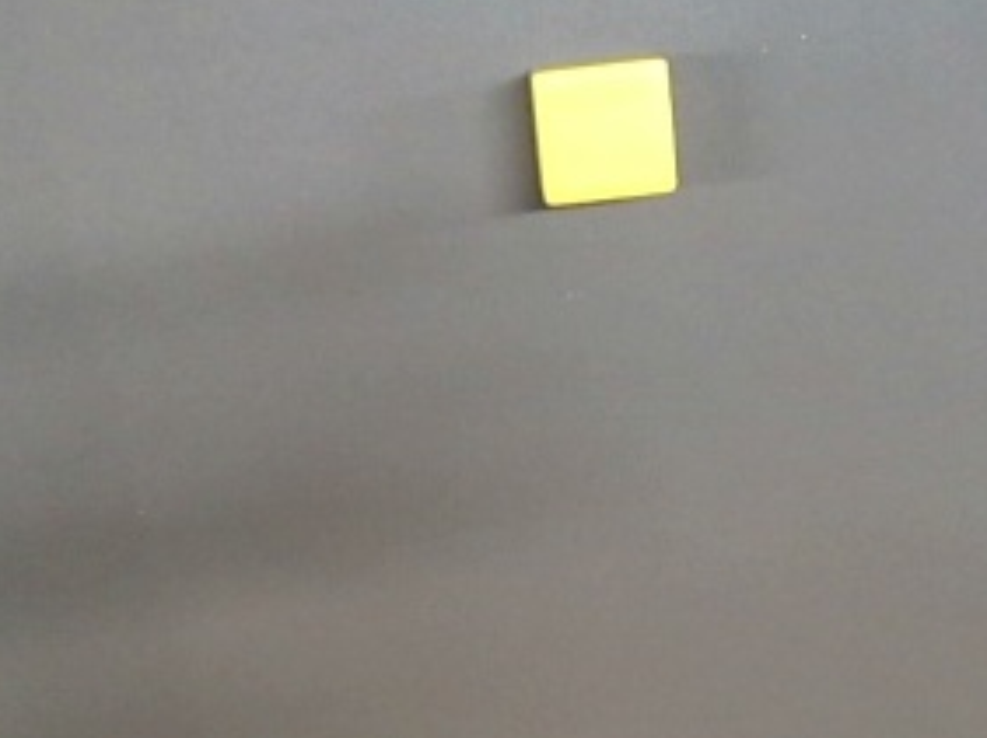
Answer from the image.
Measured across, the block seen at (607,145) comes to 5.2 cm.
